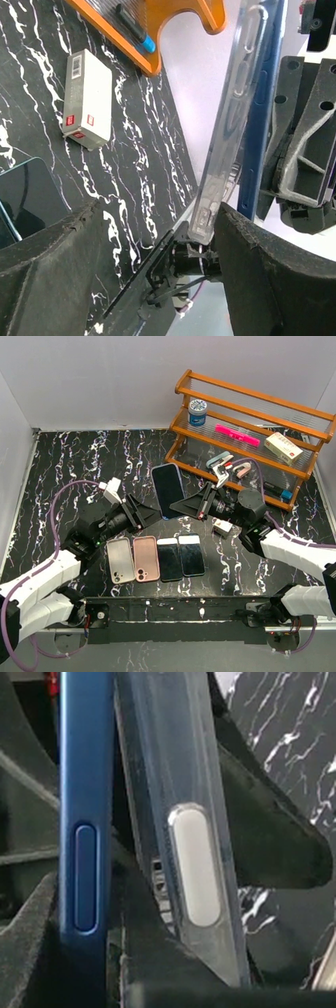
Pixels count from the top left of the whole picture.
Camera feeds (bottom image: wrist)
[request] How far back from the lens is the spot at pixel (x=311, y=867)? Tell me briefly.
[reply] Close to 0.208 metres.
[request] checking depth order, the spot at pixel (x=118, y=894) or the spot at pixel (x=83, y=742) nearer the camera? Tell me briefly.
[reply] That would be the spot at pixel (x=83, y=742).
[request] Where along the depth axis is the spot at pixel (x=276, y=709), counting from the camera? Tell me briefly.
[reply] 0.611 metres from the camera.
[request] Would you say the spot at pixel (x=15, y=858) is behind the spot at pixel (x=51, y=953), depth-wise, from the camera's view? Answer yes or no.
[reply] Yes
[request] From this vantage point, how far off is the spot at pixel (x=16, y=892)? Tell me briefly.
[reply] I'd say 0.218 metres.
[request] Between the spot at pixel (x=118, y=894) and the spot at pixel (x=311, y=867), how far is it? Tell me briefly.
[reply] approx 0.096 metres
